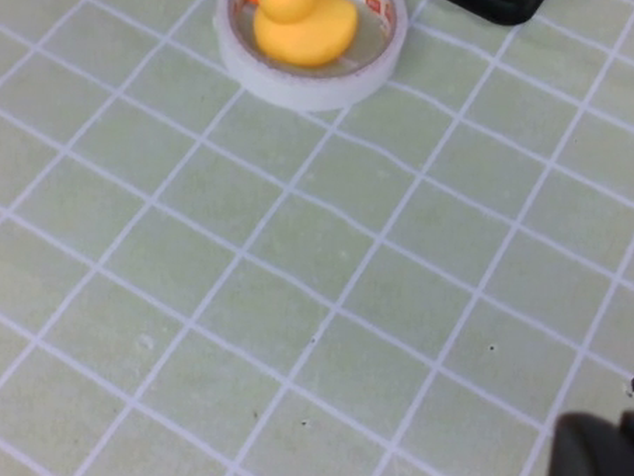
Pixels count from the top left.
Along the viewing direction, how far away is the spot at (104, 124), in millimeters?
386 millimeters
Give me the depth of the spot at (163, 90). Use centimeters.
39.8 centimeters
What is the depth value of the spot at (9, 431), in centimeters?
31.6 centimeters
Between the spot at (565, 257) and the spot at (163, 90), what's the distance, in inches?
7.8 inches
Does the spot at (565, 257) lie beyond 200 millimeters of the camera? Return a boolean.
true
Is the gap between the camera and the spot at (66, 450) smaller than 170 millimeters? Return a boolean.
false
